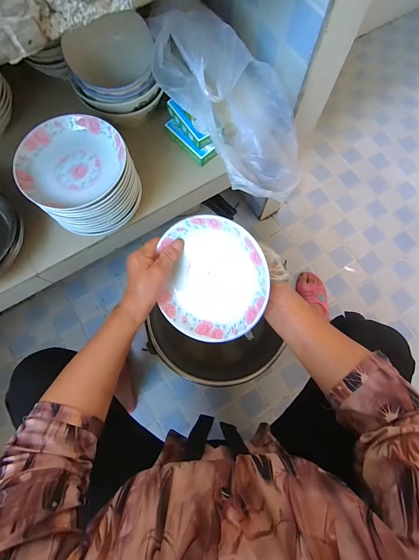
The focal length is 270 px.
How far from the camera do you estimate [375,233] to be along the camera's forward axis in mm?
927

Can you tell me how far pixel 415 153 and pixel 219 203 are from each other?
2.695 ft

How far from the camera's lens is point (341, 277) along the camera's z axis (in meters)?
0.916

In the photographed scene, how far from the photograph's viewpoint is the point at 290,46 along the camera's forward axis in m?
0.456

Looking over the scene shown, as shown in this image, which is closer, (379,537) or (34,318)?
(379,537)

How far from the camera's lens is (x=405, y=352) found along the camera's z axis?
0.416m

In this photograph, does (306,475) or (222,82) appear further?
(222,82)

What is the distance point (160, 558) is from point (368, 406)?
10.42 inches

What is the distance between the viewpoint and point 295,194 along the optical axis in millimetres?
959

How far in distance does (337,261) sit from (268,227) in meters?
0.261

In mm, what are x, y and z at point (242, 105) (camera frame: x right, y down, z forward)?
(65, -346, 524)

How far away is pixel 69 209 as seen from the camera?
1.438 feet

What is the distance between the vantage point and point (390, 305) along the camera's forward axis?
88.6cm

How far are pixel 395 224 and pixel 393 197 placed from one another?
0.340ft

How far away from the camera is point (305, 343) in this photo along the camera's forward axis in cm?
37.0

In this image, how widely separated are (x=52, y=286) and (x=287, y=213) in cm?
82.9

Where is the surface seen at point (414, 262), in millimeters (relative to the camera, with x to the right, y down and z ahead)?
(689, -61, 902)

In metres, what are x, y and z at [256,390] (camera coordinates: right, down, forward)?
(0.142, 0.333, 0.821)

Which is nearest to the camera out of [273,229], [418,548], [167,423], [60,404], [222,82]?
[418,548]

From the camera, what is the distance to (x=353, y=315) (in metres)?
0.580

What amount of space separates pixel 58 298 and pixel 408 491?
3.018ft

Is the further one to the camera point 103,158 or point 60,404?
point 103,158

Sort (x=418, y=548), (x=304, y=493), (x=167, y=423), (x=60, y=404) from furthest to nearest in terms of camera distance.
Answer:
(x=167, y=423) → (x=60, y=404) → (x=304, y=493) → (x=418, y=548)
